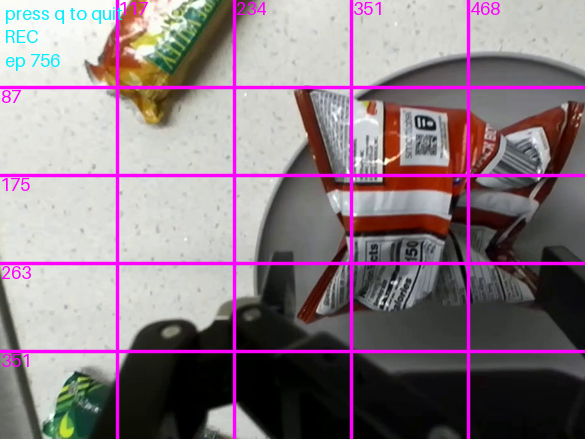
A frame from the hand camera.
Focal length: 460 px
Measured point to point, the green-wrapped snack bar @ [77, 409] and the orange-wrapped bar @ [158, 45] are 22.9cm apart.
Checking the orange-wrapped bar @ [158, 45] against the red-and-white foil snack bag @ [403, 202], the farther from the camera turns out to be the orange-wrapped bar.
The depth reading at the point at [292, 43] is 25.8cm.
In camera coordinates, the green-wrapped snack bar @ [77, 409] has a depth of 30.3cm.
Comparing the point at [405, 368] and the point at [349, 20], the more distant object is the point at [405, 368].
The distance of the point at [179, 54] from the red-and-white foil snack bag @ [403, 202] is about 13.8cm.
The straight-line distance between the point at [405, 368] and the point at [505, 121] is 16.8cm.
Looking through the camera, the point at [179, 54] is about 24.3cm away.
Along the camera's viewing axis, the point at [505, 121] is 25.3cm out.
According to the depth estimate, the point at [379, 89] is 25.3cm from the camera.
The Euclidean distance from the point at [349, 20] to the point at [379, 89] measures 4.1cm.
